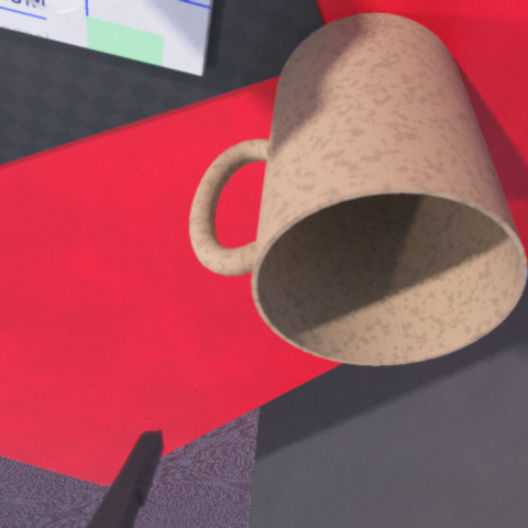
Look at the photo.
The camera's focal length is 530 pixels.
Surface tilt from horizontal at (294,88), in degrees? 89
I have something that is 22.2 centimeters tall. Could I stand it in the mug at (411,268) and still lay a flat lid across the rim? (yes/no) No.
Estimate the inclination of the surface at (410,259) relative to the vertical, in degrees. 0
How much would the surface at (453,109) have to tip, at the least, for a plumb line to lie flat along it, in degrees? 0
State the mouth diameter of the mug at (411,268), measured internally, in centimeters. 8.5
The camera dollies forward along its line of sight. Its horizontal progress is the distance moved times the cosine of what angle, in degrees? 42
